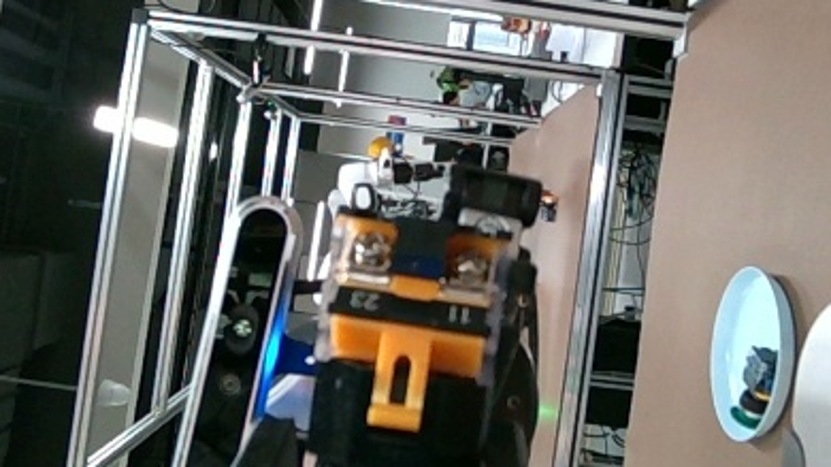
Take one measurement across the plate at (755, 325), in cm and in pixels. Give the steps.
Actual size: about 18.1 cm
Opposite edges: (752, 267), (752, 438)
Size in the image = 438 - 267 = 171 px
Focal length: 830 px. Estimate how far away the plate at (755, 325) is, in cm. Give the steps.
Distance from the camera = focal length * actual size / size in the image = 830 * 18.1 / 171 = 87.9 cm
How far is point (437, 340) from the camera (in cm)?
13.6
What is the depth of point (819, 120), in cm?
83.2
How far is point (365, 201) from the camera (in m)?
0.15
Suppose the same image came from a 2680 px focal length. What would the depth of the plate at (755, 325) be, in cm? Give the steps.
Distance from the camera = focal length * actual size / size in the image = 2680 * 18.1 / 171 = 283.7 cm
